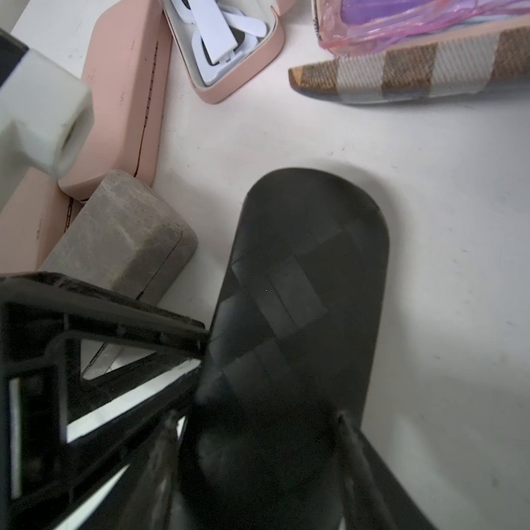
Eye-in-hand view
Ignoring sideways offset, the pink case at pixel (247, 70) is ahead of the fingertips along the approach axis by sixteen centimetres.
